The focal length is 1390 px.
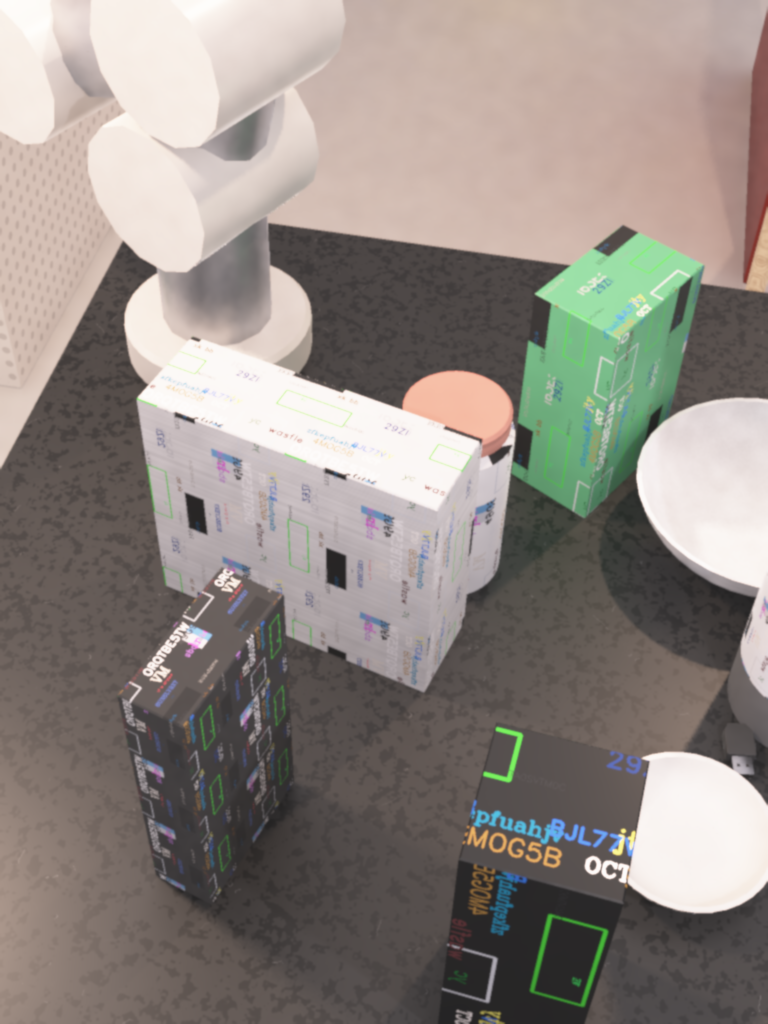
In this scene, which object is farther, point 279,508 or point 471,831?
point 279,508

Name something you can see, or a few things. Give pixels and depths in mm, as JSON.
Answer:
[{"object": "USB stick", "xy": [739, 748], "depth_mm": 820}]

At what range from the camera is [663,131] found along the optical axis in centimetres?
267.9

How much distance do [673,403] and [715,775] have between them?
1.082 feet

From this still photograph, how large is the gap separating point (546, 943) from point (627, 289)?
16.56 inches

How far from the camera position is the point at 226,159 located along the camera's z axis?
2.908ft

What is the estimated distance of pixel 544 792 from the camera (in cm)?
59.6

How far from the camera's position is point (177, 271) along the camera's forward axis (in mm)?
932

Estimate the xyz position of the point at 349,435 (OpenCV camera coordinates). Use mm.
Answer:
(-19, -42, 761)

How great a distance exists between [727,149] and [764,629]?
2.06 meters

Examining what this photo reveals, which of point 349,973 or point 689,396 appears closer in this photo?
point 349,973

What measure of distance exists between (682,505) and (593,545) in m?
0.07

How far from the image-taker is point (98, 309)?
42.76 inches

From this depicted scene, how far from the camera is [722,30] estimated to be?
2.94m

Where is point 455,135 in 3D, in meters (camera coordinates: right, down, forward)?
(0.137, -0.721, 2.655)

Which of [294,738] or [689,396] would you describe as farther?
[689,396]

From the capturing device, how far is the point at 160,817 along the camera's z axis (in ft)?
2.32

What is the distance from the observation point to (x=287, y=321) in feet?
3.37
